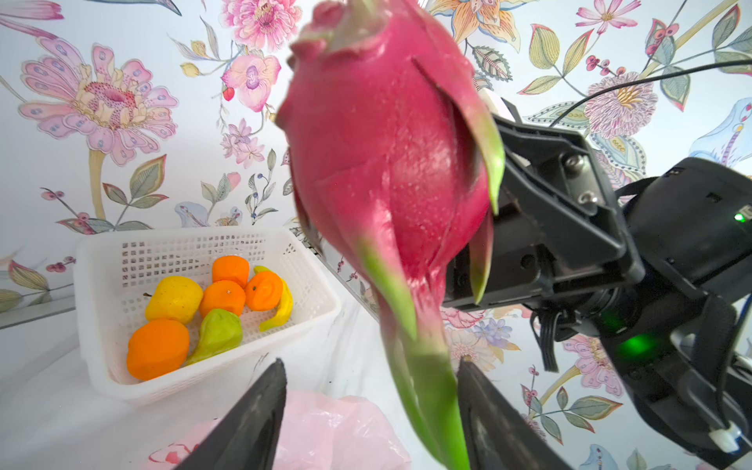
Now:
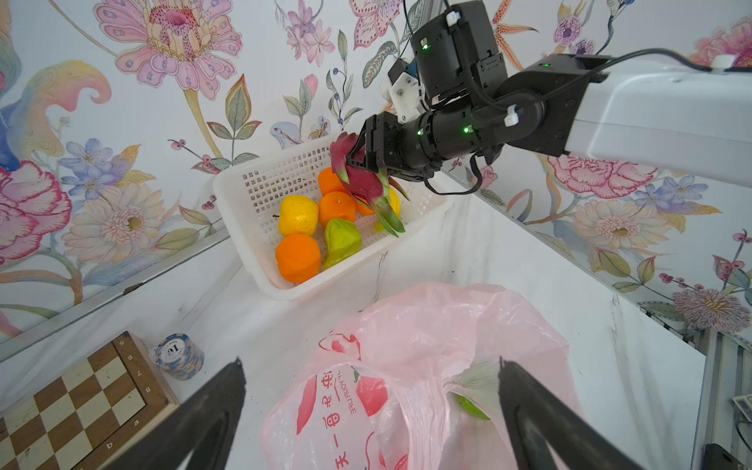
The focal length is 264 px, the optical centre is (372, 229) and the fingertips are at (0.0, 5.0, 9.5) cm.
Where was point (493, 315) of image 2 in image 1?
[351, 428]
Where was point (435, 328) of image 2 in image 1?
[293, 439]
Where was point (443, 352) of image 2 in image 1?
[297, 468]
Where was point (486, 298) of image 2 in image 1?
[346, 408]
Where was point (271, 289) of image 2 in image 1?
[106, 383]
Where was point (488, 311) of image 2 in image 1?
[346, 422]
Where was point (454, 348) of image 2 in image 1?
[309, 465]
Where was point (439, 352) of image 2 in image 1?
[293, 468]
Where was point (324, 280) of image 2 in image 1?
[181, 378]
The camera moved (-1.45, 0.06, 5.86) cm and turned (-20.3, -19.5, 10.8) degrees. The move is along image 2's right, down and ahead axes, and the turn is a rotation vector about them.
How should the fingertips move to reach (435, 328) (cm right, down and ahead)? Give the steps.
Same point in image 1: (293, 439)
Lens distortion: small, but non-square pixels can throw off triangulation
Depth ~ 28.6 cm
Right of the camera ~ 6.8 cm
Down from the camera ~ 10.0 cm
From the fingertips = (right, down, depth) - fingertips = (6.8, 10.0, 28.6) - (0.0, 5.0, 9.5) = (6.8, 5.0, 19.1) cm
Between the fingers? no
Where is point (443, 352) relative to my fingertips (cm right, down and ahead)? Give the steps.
Same point in image 1: (297, 468)
Lens distortion: small, but non-square pixels can throw off triangulation
Depth ~ 28.3 cm
Right of the camera ~ 7.6 cm
Down from the camera ~ 12.4 cm
From the fingertips = (right, down, depth) - fingertips = (7.6, 12.4, 28.3) - (0.0, 5.0, 9.5) = (7.6, 7.4, 18.8) cm
Between the fingers? no
